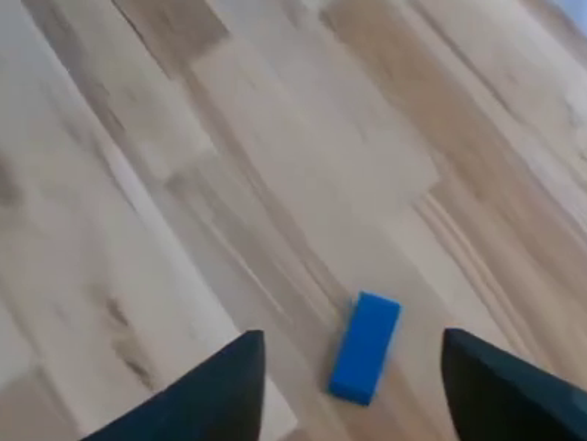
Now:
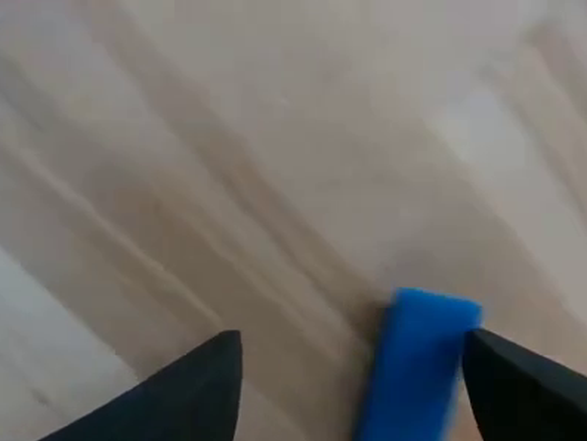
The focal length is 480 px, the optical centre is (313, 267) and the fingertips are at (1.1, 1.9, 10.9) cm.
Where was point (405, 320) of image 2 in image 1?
[362, 308]
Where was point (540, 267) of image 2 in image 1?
[433, 288]
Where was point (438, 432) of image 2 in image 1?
[378, 373]
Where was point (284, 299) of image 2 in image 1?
[306, 293]
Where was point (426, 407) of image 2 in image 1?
[372, 357]
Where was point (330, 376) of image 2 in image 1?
[323, 334]
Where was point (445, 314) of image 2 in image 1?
[383, 307]
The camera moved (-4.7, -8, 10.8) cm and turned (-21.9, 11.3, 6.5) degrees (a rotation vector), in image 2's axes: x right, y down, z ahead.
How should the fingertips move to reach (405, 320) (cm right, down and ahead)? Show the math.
Match in image 1: (362, 308)
Lens distortion: small
Corrected for the turn = (362, 308) rotated by (21.9, -11.3, -6.5) degrees = (260, 119)
Parallax in y = 119 - 320 = -201 px
Pixels from centre = 119 - 267 = -148 px
Depth = (focal length × move down - pixels from centre × move ahead) / parallax = (480 × (-8) - (-148) × 10.8) / (-201) = (-3840 - (-1598.4)) / (-201) = -2241.6 / (-201) = 11.2 cm
Right of the camera = (x - centre x) × depth / focal length = (405 - 313) × 11.2 / 480 = 2.1 cm
Down from the camera = (y - centre y) × depth / focal length = (320 - 267) × 11.2 / 480 = 1.2 cm
Offset = (right, down, depth) - fingertips = (2.1, 1.2, 11.2) - (1.1, 1.9, 10.9) = (1.0, -0.7, 0.3) cm
Would closing now pinch that exact spot? yes
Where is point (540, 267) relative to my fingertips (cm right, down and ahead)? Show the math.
Match in image 1: (433, 288)
Lens distortion: small
Corrected for the turn = (433, 288) rotated by (21.9, -11.3, -6.5) degrees = (330, 91)
Parallax in x = 330 - 540 = -210 px
Pixels from centre = 330 - 313 = 17 px
Depth = (focal length × move right - pixels from centre × move ahead) / parallax = (480 × (-4.7) - 17 × 10.8) / (-210) = (-2256 - 183.6) / (-210) = -2439.6 / (-210) = 11.6 cm
Right of the camera = (x - centre x) × depth / focal length = (540 - 313) × 11.6 / 480 = 5.5 cm
Down from the camera = (y - centre y) × depth / focal length = (267 - 267) × 11.6 / 480 = 0.0 cm
Offset = (right, down, depth) - fingertips = (5.5, 0.0, 11.6) - (1.1, 1.9, 10.9) = (4.4, -1.9, 0.7) cm
Would closing now pinch that exact spot? maybe
